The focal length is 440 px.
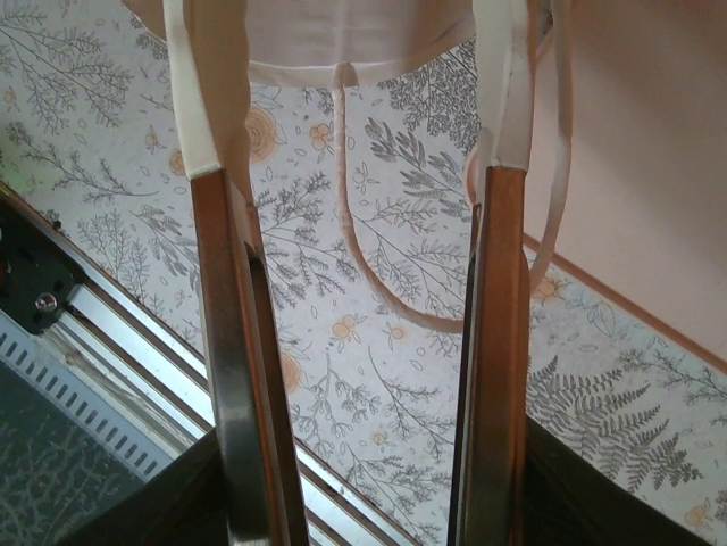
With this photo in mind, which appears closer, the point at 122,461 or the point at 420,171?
the point at 420,171

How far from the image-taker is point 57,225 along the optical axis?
34.9 cm

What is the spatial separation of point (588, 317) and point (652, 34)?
18.0 cm

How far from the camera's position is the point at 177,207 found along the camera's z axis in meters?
0.33

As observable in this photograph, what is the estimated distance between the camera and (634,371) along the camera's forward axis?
0.31 metres

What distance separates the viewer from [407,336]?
0.33 m

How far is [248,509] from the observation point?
0.225 feet

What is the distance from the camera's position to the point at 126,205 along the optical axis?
0.34 m

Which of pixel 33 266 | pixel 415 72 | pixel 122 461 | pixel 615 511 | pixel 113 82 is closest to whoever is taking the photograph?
pixel 615 511

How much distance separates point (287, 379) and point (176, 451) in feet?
0.40

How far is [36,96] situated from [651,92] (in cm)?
42.9

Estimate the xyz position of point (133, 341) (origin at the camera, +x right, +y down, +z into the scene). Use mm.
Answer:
(-189, 52, 358)

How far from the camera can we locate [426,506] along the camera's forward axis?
0.35 m

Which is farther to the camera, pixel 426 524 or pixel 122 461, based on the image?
pixel 122 461

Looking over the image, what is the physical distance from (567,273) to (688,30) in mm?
160

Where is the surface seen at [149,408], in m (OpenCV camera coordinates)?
(-0.179, 0.109, 0.365)

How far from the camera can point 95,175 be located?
0.34 metres

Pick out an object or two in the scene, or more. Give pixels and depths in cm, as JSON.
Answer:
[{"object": "tray", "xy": [648, 148], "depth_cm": 27.7}]
